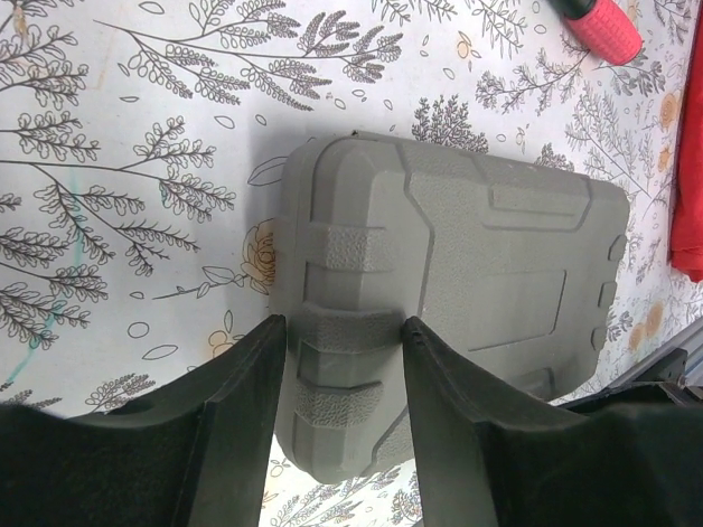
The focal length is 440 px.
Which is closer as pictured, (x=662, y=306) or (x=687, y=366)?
(x=662, y=306)

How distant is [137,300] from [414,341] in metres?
0.090

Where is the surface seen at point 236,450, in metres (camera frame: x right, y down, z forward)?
(-0.023, 0.037, 0.086)

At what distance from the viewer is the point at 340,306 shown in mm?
132

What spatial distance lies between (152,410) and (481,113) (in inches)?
8.03

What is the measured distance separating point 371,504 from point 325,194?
17.9 centimetres

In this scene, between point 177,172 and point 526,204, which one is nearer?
point 177,172

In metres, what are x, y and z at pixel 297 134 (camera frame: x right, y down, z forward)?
(-0.020, -0.048, 0.162)

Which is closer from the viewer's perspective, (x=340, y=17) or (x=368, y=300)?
(x=368, y=300)

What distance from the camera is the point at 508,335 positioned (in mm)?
187

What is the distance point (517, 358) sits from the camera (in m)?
0.195

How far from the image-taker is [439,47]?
19.5 centimetres

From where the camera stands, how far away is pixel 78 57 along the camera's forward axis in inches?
4.68

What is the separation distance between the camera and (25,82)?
11.3 cm

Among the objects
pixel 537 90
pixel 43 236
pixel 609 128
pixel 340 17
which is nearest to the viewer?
pixel 43 236

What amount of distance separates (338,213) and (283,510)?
14.5cm

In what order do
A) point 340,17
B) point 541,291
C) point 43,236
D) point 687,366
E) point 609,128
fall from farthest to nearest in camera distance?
1. point 687,366
2. point 609,128
3. point 541,291
4. point 340,17
5. point 43,236

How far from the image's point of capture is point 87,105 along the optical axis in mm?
122

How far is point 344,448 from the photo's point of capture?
14.1 cm

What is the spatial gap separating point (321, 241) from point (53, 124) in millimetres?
80

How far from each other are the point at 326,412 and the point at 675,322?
499mm

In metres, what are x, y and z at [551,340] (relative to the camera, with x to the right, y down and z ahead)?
(0.097, 0.038, 0.211)

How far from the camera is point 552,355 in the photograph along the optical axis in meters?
0.215
